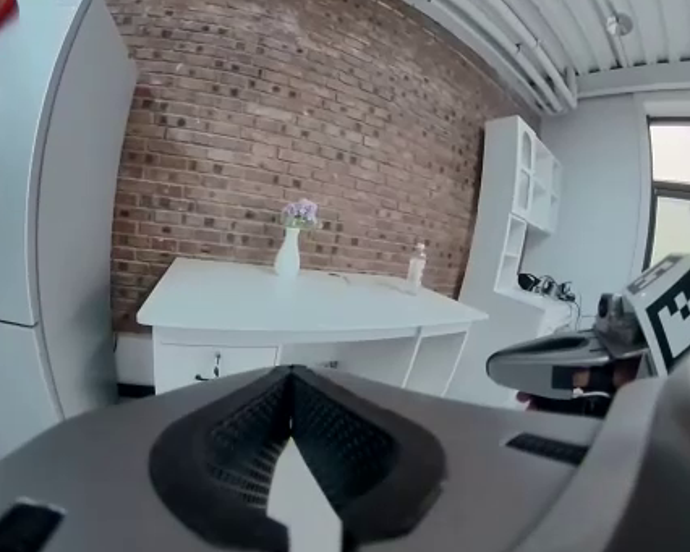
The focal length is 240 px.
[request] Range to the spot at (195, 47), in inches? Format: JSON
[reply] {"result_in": 25.0}
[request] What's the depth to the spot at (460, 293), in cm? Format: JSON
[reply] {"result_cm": 170.5}
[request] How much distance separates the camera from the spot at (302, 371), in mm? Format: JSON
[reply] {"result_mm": 107}
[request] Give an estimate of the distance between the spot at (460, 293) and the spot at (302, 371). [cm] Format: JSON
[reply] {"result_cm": 180.2}
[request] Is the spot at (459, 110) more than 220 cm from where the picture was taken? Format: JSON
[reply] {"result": false}
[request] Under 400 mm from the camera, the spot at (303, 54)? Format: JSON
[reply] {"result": false}
